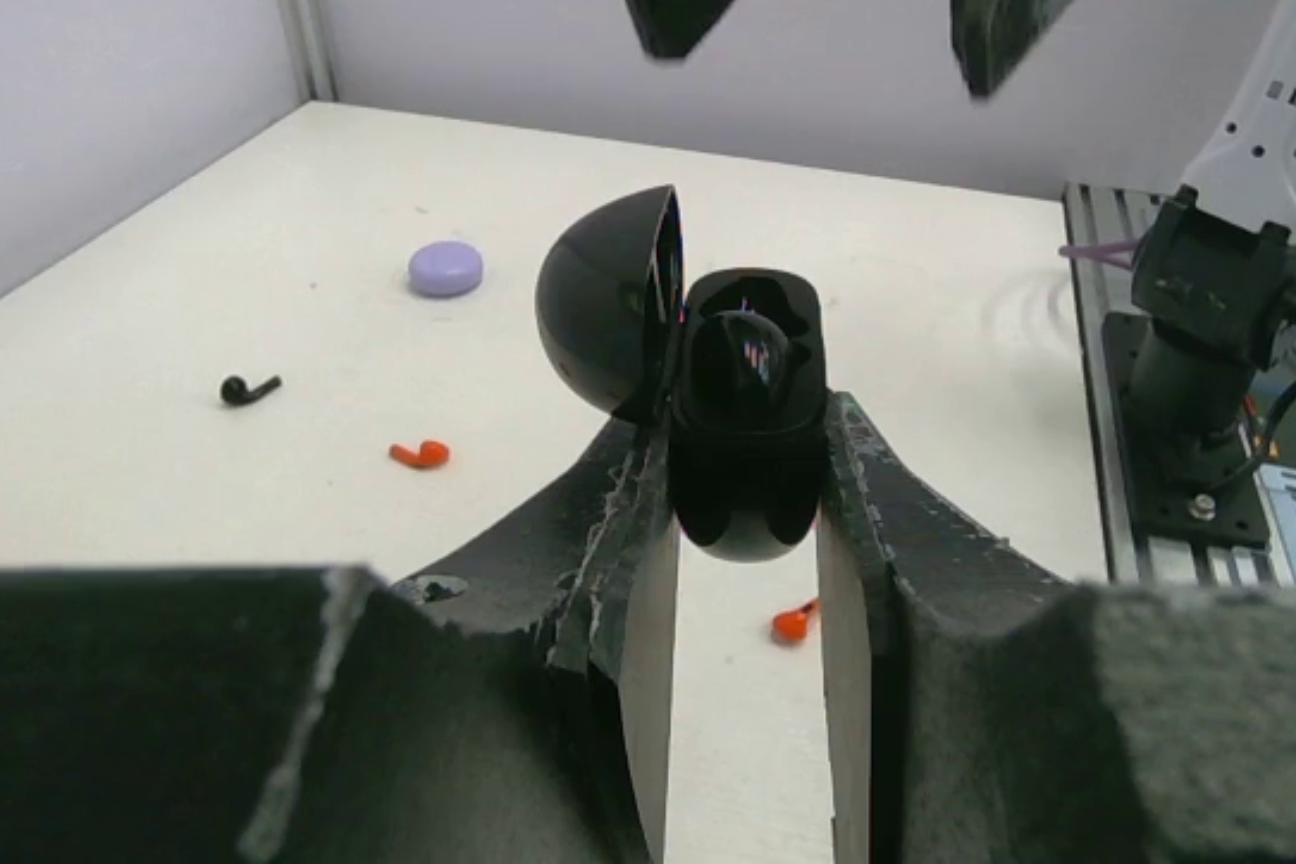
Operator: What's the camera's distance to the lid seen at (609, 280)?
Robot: 11.9 centimetres
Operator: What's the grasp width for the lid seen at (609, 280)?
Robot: 2.0 centimetres
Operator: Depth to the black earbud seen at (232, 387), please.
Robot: 53.3 centimetres
